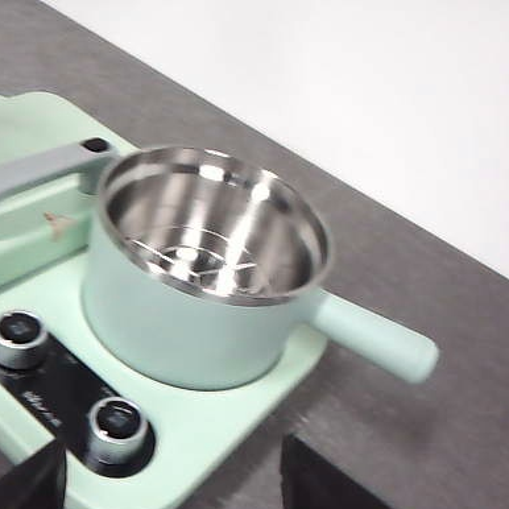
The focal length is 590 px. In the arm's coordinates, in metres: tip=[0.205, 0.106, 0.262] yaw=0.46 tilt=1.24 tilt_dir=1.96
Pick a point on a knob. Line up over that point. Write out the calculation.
Knob: at (17, 335)
Where the gripper would land: below the picture
Offset right in the picture ≈ -0.063 m
Offset up in the picture ≈ 0.190 m
Picture right, in the arm's axes = (cos(yaw), sin(yaw)) = (cos(0.46), sin(0.46)) = (0.896, 0.444)
Picture up, in the arm's axes = (-sin(yaw), cos(yaw)) = (-0.444, 0.896)
Move = offset right × picture right + offset up × picture up = -0.063 × (0.896, 0.444) + 0.190 × (-0.444, 0.896) = (-0.141, 0.142) m
New position = tip + move = (0.205, 0.106) + (-0.141, 0.142) = (0.064, 0.248) m
Distance to move = √((-0.141)² + 0.142²) = 0.200 m
Lined up before the move (within 0.02 m)? 0.200 ≥ 0.02, so no
